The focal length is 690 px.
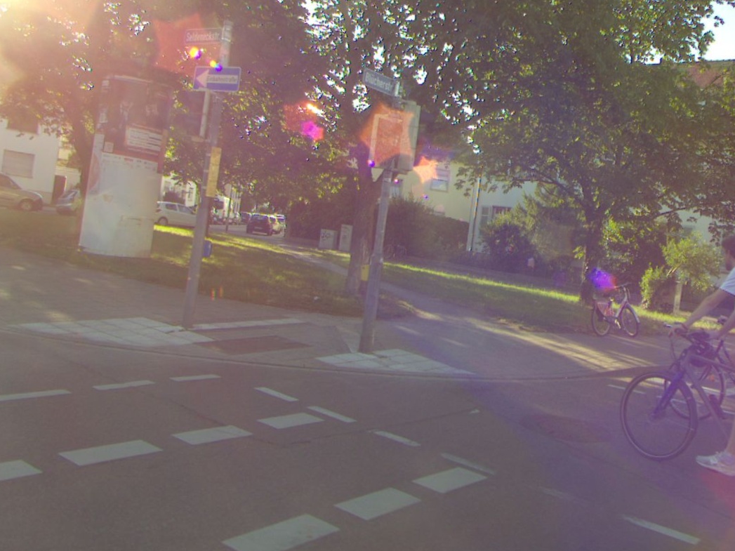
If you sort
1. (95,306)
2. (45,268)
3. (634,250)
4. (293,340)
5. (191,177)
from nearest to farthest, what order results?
(293,340)
(95,306)
(45,268)
(634,250)
(191,177)

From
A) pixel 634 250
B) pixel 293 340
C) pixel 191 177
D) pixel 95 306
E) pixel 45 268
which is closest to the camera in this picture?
pixel 293 340

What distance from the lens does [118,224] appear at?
15.1 meters

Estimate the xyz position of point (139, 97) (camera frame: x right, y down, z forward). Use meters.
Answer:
(-4.56, -3.53, 14.93)

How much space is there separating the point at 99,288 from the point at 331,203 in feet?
96.0

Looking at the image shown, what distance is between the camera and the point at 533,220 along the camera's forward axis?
106 ft

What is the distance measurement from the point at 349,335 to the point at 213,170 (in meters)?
23.3

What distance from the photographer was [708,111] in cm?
1528

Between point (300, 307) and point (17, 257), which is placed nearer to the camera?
point (300, 307)

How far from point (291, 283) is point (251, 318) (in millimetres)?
5884

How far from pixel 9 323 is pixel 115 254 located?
6.50m

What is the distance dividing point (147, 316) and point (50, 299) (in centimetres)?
149

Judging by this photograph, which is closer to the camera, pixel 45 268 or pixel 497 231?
pixel 45 268

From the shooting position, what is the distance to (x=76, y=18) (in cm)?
1650

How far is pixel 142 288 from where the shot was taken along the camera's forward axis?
1269 cm

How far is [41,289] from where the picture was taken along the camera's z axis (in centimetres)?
1147

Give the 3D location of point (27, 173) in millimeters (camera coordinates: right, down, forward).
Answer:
(-21617, -6512, 48857)

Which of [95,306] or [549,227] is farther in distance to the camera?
[549,227]

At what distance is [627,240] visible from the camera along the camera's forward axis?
28.2 meters

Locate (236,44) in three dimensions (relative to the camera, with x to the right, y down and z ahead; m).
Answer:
(-2.21, -3.86, 12.36)

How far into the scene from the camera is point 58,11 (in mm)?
16219

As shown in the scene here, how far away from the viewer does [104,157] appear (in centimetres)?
1501

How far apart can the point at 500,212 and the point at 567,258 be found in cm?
642
